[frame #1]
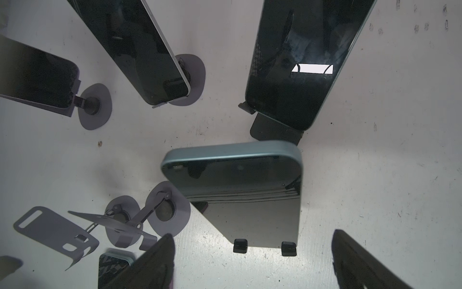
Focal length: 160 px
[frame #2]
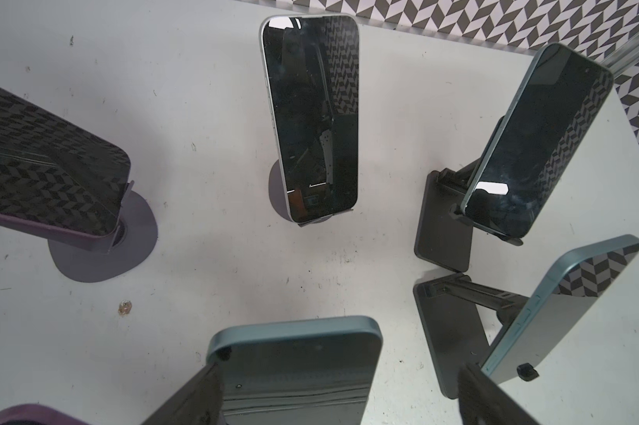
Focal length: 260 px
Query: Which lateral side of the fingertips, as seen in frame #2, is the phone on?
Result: right
